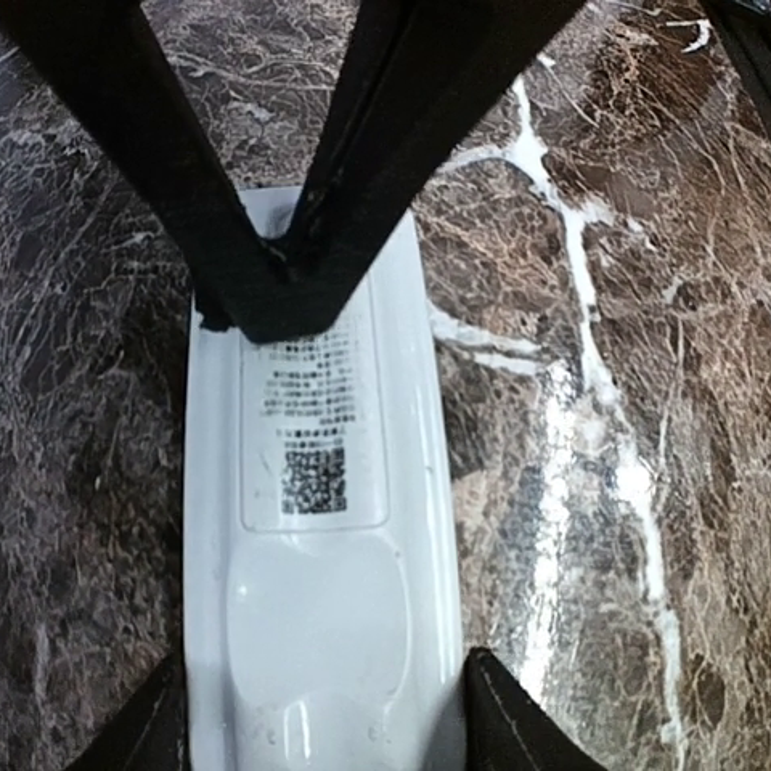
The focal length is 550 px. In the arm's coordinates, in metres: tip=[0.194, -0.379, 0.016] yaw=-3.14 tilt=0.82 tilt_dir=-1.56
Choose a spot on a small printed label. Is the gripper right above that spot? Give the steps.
Small printed label: pixel (314, 432)
Spot straight below the gripper: (329, 679)
Error right in the picture ≈ -0.002 m
Error up in the picture ≈ 0.042 m
Picture right, in the arm's axes = (cos(yaw), sin(yaw)) = (cos(-3.14), sin(-3.14)) = (-1.000, -0.002)
Picture up, in the arm's axes = (-sin(yaw), cos(yaw)) = (0.002, -1.000)
Move = error right * picture right + error up * picture up = -0.002 * (-1.000, -0.002) + 0.042 * (0.002, -1.000) = (0.002, -0.042) m
New position = tip + move = (0.194, -0.379) + (0.002, -0.042) = (0.196, -0.421) m
Length of the move = sqrt(0.002^2 + (-0.042)^2) = 0.042 m
Lined up (within 0.02 m)? 0.042 >= 0.02, so no
